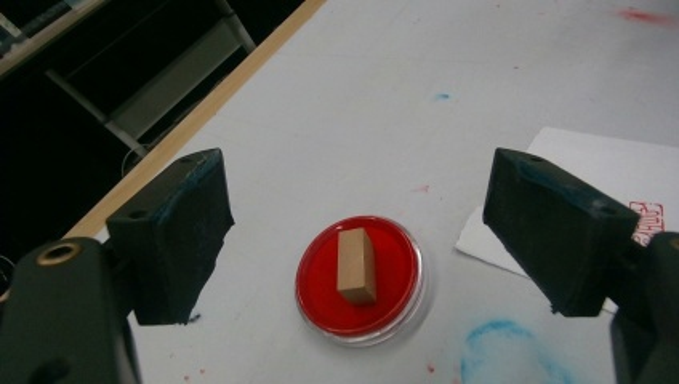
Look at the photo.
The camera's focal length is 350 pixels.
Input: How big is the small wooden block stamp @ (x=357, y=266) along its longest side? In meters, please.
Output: Around 0.041 meters long.
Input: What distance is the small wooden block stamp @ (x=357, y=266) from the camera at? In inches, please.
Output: 7.1 inches, roughly.
